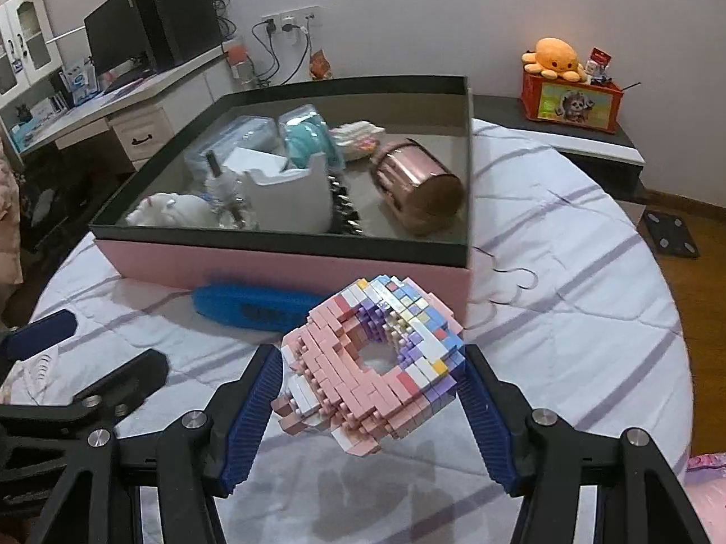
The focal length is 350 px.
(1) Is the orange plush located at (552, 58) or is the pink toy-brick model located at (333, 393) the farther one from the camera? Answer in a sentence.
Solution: Measured from the camera, the farther of the orange plush located at (552, 58) and the pink toy-brick model located at (333, 393) is the orange plush.
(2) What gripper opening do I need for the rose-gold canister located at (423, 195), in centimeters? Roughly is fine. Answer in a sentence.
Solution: Side to side, the width of the rose-gold canister located at (423, 195) is about 4 centimeters.
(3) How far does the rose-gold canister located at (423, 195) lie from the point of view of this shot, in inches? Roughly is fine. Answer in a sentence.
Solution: From the lens, the rose-gold canister located at (423, 195) is about 8 inches away.
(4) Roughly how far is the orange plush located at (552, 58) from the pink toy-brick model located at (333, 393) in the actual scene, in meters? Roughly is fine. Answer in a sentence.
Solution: The pink toy-brick model located at (333, 393) lies at a distance from the orange plush located at (552, 58) of about 1.12 meters.
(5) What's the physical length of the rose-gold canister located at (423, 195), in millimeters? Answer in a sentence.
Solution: Taking its longest dimension, the rose-gold canister located at (423, 195) measures about 68 millimeters.
